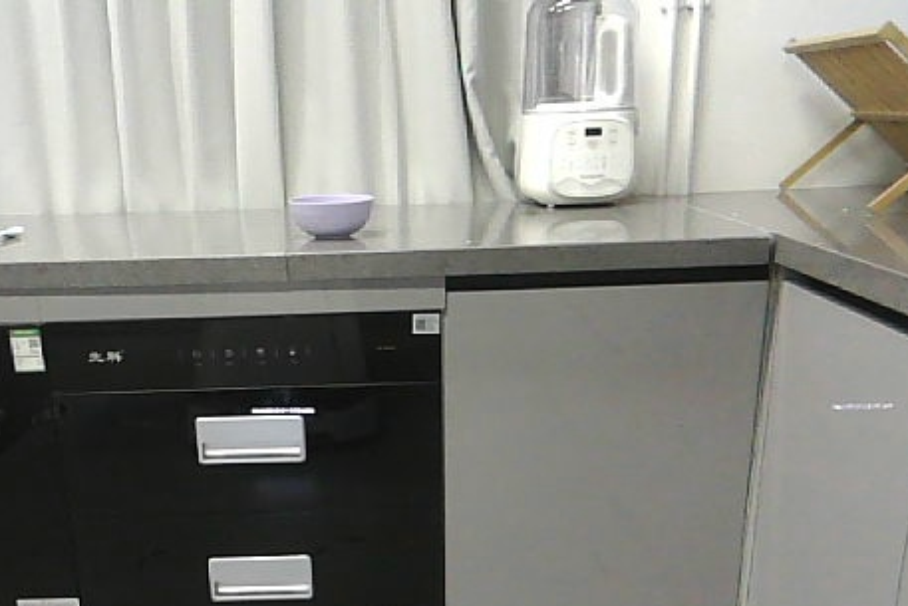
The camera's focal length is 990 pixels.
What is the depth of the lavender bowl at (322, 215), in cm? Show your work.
Actual size ~ 11.4 cm
Edge pixels: (293, 215), (368, 215)
Size in pixels = 368 - 293 = 75 px
Distance = focal length * actual size / size in pixels = 990 * 11.4 / 75 = 150.5 cm
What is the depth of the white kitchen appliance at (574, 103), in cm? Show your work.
Actual size ~ 17.9 cm
Edge pixels: (523, 103), (632, 103)
Size in pixels = 632 - 523 = 109 px
Distance = focal length * actual size / size in pixels = 990 * 17.9 / 109 = 162.6 cm
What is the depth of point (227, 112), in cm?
180.9
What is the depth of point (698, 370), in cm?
145.7
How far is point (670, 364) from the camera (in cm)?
145.5
